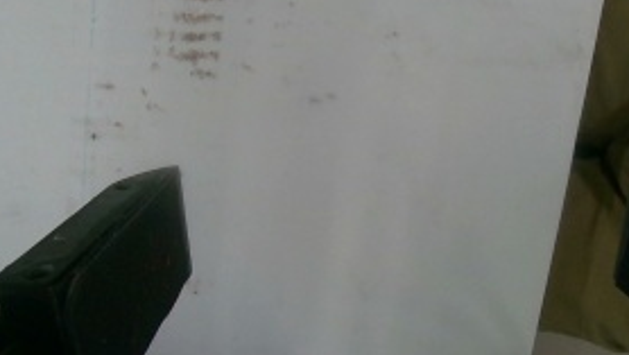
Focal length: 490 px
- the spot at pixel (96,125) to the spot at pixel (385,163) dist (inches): 6.8
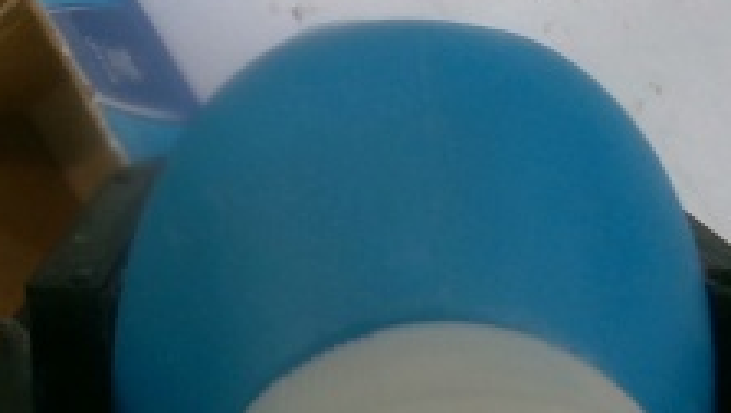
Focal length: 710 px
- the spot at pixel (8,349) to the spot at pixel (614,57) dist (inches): 15.0
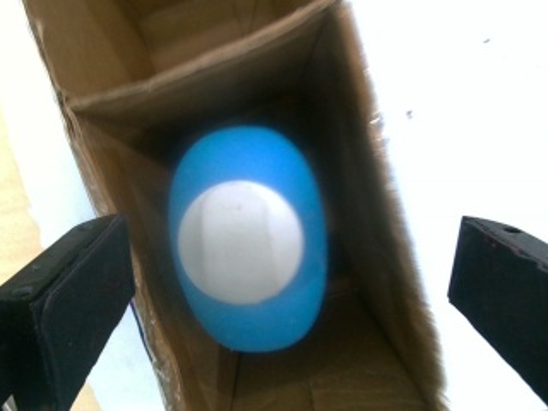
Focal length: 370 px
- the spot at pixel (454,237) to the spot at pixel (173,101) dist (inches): 9.2
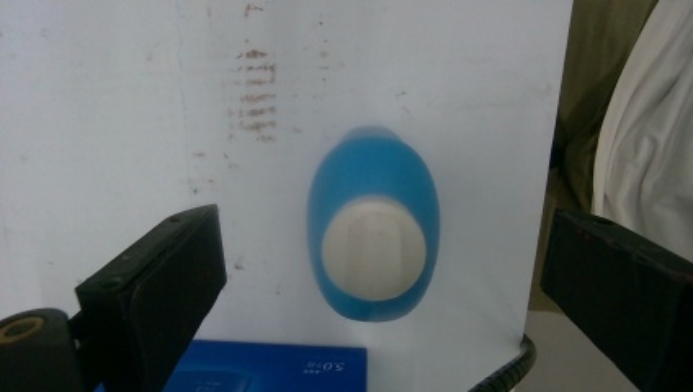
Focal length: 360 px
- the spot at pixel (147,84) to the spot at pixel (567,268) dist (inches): 12.2
